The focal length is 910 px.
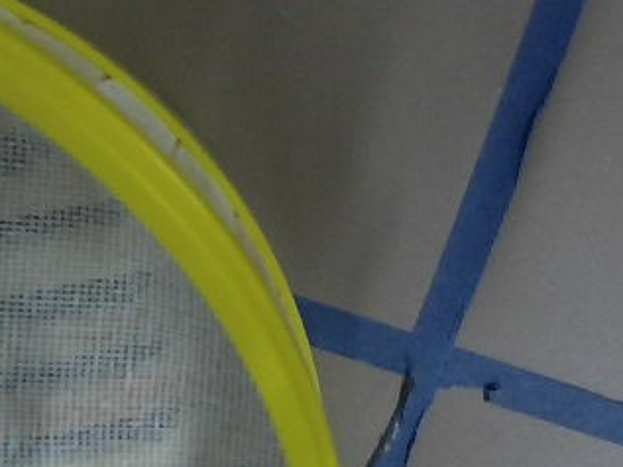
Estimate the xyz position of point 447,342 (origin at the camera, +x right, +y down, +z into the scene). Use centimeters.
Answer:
(2.9, 2.3, 19.6)

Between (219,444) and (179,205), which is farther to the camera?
(219,444)

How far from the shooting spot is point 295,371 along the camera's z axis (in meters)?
0.14

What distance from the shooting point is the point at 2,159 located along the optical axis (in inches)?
6.28

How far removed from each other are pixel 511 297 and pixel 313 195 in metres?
0.05

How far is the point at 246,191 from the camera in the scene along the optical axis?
186 mm

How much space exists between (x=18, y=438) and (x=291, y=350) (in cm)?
6.7

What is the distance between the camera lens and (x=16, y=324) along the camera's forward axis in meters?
0.17

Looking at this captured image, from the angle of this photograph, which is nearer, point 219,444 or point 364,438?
point 219,444

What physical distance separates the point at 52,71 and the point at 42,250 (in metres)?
0.04

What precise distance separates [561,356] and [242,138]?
0.274 ft

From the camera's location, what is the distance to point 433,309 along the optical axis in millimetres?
194

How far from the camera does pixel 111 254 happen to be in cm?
16.4

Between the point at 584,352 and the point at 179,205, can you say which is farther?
the point at 584,352

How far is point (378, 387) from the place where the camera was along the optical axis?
0.20m

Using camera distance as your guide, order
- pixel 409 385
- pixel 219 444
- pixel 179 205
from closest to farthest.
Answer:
pixel 179 205 → pixel 219 444 → pixel 409 385

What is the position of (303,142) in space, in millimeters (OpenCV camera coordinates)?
(-2, -19, 185)

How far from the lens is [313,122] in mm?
184

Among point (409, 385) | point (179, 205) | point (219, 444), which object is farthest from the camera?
point (409, 385)

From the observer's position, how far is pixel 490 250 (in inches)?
7.56

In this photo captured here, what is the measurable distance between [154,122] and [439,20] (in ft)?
0.20

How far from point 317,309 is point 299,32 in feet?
0.19

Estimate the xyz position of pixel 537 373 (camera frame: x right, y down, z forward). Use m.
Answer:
(0.049, 0.031, 0.198)
